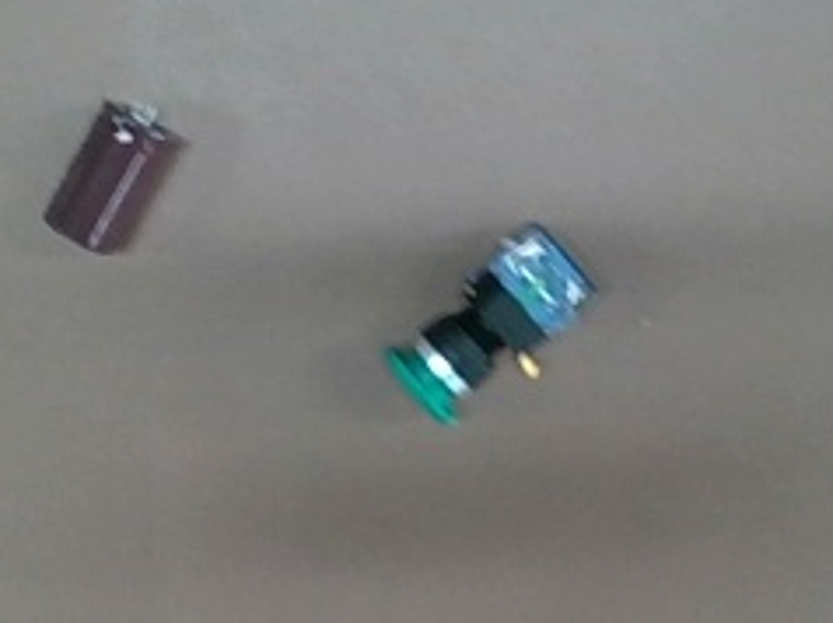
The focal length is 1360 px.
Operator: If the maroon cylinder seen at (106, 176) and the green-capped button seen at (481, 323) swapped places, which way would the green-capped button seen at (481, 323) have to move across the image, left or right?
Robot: left
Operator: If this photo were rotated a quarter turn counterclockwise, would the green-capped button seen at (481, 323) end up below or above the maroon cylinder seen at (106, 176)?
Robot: above
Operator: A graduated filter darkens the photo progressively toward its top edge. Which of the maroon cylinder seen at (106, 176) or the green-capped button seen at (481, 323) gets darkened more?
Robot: the maroon cylinder
